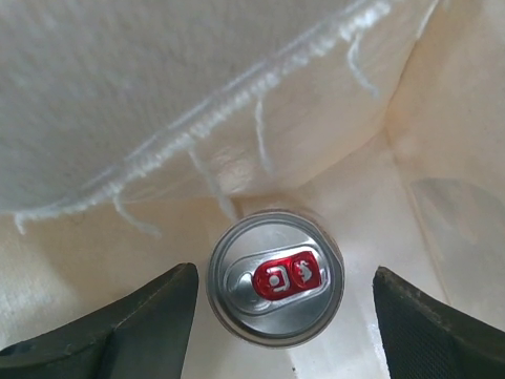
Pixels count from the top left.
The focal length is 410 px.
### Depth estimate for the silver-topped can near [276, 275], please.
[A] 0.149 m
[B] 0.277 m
A

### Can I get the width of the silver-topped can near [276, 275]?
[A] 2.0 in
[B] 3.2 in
A

